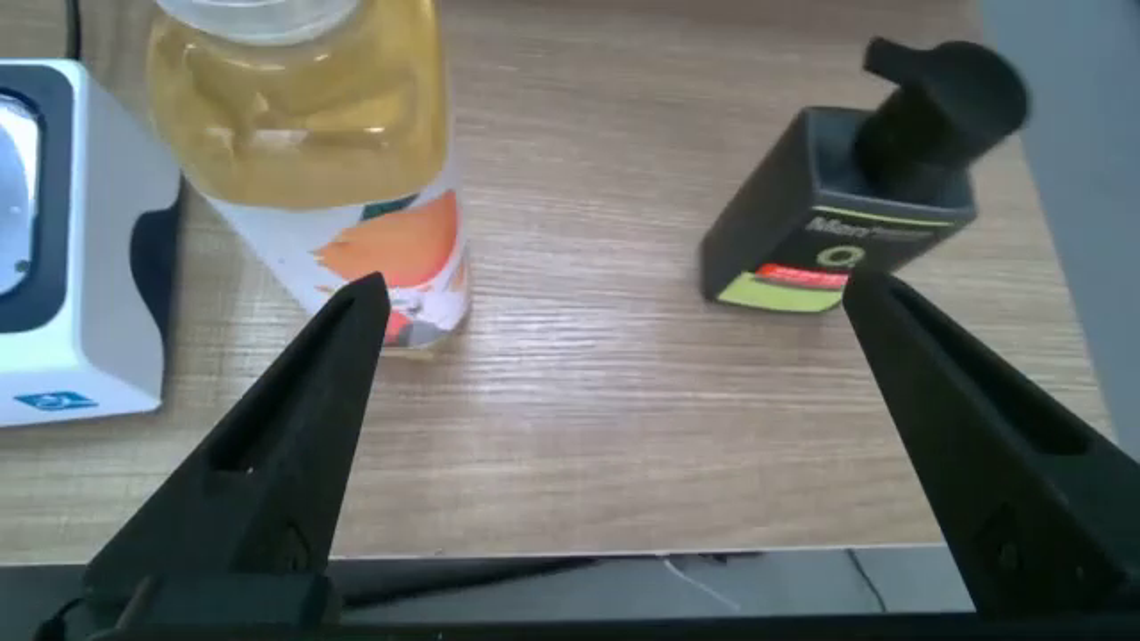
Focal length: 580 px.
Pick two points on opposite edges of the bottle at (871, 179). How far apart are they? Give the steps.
Physical span ≈ 13.1 cm
Edge pixels: (747, 305), (996, 55)
Apparent span = √((996 - 747)² + (305 - 55)²) = 353 px
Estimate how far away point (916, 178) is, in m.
0.180
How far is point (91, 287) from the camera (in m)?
0.190
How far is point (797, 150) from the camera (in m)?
0.200
